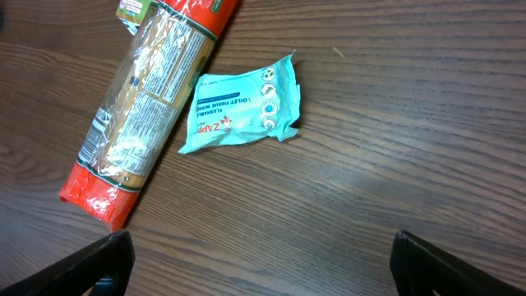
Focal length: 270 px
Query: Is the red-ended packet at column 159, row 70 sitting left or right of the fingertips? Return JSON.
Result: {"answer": "left"}
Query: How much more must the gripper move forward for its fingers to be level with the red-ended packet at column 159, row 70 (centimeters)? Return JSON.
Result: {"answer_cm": 19.4}
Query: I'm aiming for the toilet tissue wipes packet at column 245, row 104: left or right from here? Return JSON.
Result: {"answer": "left"}
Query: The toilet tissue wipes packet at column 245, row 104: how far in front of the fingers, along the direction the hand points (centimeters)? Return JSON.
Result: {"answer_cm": 15.2}
